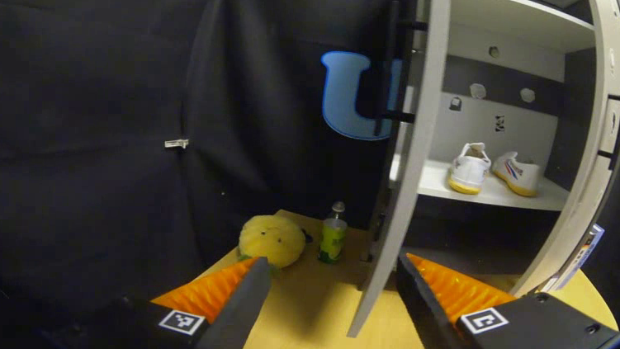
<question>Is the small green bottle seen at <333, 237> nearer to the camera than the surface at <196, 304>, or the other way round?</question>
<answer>the surface at <196, 304></answer>
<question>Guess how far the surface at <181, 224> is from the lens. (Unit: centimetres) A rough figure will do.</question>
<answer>about 100 centimetres</answer>
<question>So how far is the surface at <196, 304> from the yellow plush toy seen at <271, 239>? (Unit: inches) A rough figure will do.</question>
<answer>about 21 inches</answer>
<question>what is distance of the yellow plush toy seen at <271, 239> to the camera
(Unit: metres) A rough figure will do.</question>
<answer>about 0.61 metres</answer>
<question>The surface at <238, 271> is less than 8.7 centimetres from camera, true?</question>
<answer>no</answer>
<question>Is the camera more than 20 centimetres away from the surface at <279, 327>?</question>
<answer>yes</answer>
